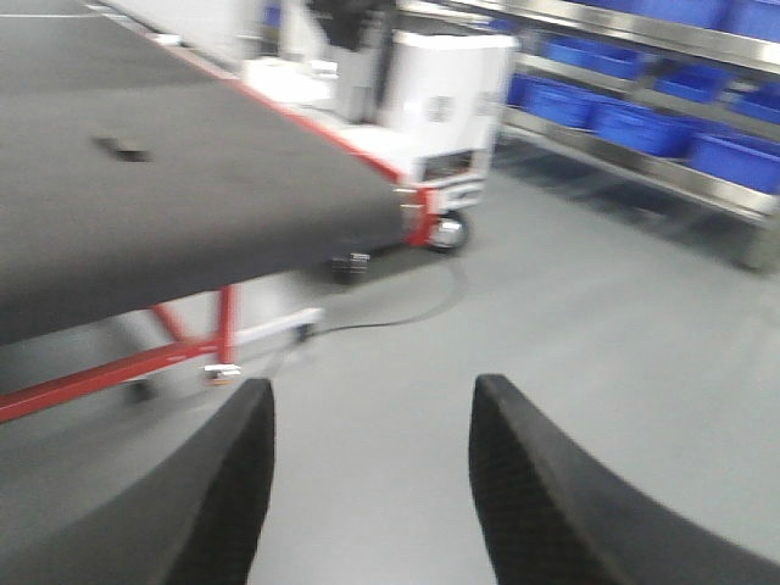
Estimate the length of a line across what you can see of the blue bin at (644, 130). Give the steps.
Real span ~ 19.1 cm
Opposite edges: (640, 150), (650, 110)
Span in pixels = sqrt((650 - 640)**2 + (150 - 110)**2) = 41 px
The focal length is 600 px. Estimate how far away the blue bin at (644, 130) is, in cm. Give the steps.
Depth = focal length * real span / span in pixels = 600 * 19.1 / 41 = 279.5 cm
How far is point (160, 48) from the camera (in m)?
1.442
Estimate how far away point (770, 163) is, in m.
2.502
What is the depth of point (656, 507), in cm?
7.5
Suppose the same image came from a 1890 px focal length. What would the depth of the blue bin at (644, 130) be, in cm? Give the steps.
Depth = focal length * real span / span in pixels = 1890 * 19.1 / 41 = 880.5 cm
